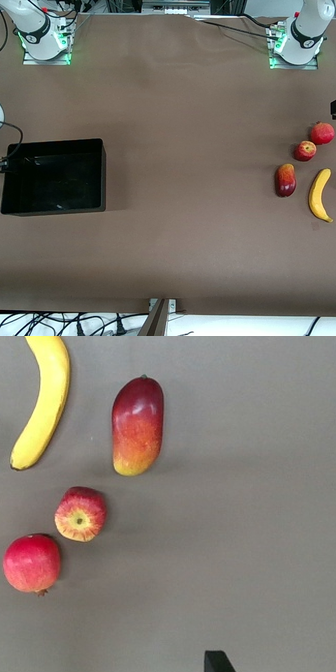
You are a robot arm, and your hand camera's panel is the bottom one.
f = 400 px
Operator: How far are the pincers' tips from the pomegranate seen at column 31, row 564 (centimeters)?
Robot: I'd put it at 37.8 centimeters.
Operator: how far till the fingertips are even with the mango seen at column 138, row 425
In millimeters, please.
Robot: Something like 320 millimeters.
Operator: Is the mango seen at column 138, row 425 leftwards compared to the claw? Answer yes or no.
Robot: no
